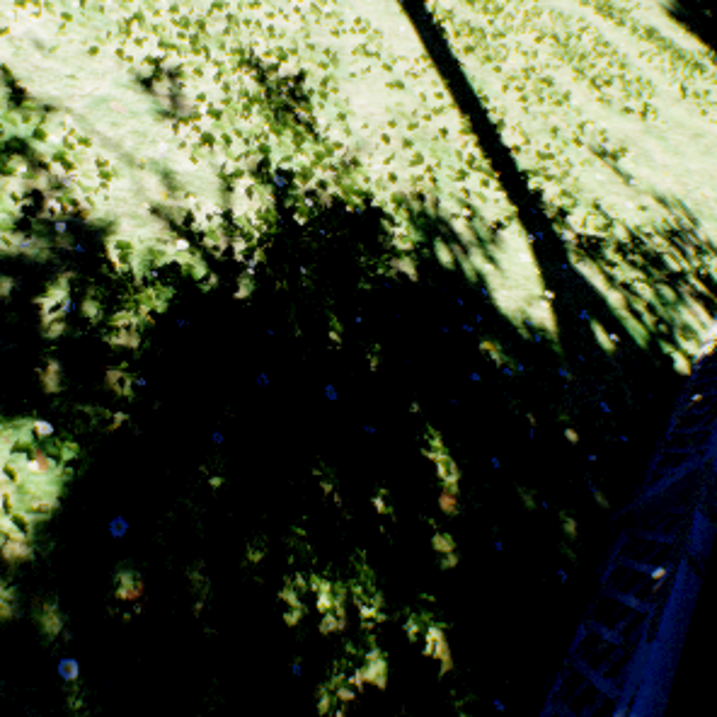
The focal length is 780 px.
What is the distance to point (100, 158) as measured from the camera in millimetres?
5026

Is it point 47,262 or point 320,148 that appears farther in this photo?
point 320,148

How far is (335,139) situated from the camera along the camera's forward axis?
693cm

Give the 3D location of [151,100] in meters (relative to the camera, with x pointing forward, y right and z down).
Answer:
(5.77, -1.65, -2.05)

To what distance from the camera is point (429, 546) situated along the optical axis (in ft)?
15.0

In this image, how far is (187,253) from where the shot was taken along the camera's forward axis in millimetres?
4930

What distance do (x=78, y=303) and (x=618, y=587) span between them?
11.3 feet

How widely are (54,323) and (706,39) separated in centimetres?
1984

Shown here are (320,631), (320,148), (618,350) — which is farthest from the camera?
(618,350)

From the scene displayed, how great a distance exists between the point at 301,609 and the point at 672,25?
19.0 meters

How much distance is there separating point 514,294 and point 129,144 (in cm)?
346

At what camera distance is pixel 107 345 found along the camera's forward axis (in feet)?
13.3

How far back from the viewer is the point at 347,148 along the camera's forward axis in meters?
6.83

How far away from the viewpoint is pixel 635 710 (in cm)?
314

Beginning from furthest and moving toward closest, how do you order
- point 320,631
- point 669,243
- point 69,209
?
1. point 669,243
2. point 69,209
3. point 320,631

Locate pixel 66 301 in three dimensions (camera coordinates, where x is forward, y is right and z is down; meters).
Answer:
(4.10, -1.63, -0.32)

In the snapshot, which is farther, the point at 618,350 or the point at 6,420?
the point at 618,350

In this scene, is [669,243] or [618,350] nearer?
[618,350]

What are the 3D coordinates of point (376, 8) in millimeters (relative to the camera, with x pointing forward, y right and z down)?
(9683, 211, -4537)

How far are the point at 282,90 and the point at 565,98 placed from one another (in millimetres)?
5559

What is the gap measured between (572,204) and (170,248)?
5.28m

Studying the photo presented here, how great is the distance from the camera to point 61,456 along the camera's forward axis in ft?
11.6

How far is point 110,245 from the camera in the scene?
458 centimetres
